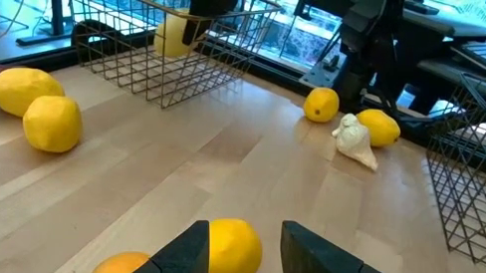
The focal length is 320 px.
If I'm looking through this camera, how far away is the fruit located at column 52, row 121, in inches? Roughly 11.3 inches from the viewpoint.
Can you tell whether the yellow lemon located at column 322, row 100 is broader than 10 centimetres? No
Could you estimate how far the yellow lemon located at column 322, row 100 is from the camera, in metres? Close to 0.476 metres.
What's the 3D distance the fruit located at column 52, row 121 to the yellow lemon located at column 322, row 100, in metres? roughly 0.367 metres
